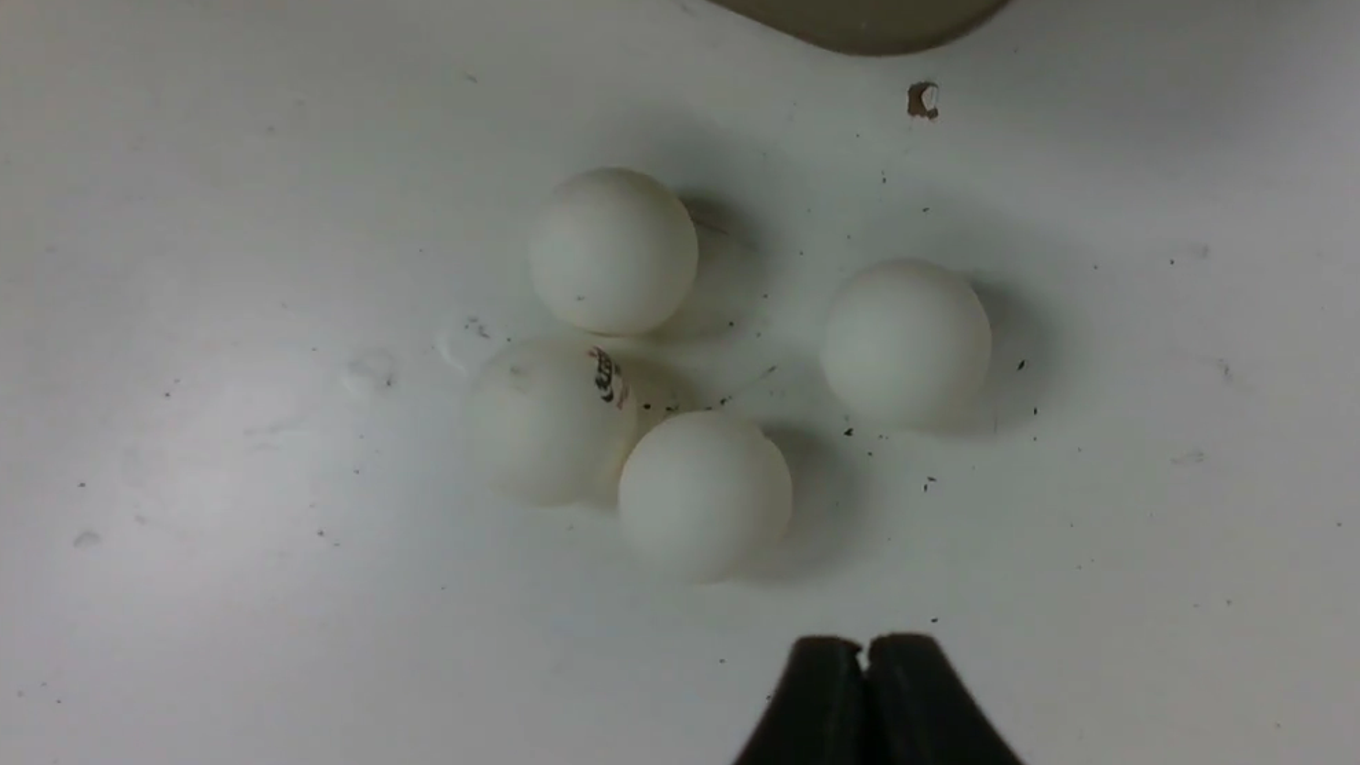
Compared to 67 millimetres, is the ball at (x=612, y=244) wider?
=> no
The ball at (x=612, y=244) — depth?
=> roughly 282 millimetres
